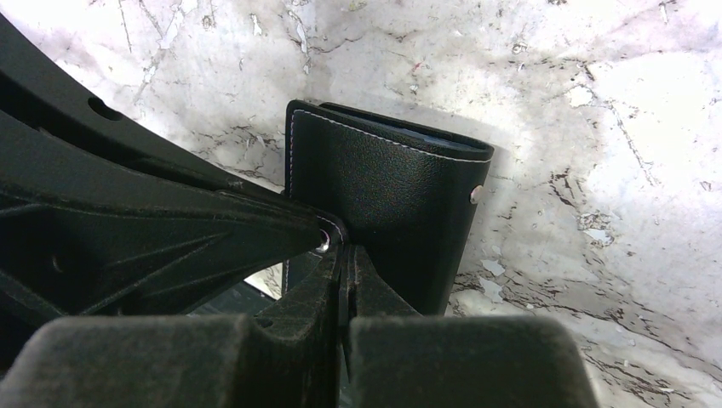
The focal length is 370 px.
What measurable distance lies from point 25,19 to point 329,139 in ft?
0.85

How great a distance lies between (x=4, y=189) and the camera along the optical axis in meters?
0.07

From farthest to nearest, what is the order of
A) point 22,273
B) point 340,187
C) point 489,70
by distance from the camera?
point 340,187, point 489,70, point 22,273

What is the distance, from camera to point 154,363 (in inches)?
1.20

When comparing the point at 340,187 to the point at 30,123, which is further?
the point at 340,187

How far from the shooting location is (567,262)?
0.13m

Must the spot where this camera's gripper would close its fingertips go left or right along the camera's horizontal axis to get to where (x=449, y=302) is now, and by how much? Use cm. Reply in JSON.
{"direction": "right", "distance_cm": 4.4}

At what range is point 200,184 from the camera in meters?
0.12

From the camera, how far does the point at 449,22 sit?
0.12 m

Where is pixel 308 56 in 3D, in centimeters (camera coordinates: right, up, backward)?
(-2.2, 6.0, -14.8)

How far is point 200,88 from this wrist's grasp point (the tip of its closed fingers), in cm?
11.5

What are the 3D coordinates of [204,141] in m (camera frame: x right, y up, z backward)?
(-0.087, 0.035, -0.200)

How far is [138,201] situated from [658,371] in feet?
0.57

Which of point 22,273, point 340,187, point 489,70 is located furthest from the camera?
point 340,187

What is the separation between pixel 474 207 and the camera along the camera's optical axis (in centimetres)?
12.8

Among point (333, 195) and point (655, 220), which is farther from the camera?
point (333, 195)

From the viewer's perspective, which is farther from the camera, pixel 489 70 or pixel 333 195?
pixel 333 195

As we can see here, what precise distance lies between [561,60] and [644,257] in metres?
0.07

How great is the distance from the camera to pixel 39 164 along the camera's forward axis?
0.08 meters

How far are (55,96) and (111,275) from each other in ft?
0.17

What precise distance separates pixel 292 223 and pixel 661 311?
0.415 feet

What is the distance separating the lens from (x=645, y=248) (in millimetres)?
114

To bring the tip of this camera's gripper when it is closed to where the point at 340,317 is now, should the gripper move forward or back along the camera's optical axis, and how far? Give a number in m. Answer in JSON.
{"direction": "back", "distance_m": 0.045}

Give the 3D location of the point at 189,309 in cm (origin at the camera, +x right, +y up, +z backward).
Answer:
(-6.3, -3.7, -13.2)

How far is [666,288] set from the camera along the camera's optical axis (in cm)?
11.5

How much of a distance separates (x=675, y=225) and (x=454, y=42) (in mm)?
87

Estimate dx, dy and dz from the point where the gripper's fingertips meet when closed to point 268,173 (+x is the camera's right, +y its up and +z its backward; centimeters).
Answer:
(-4.1, 3.5, -3.6)
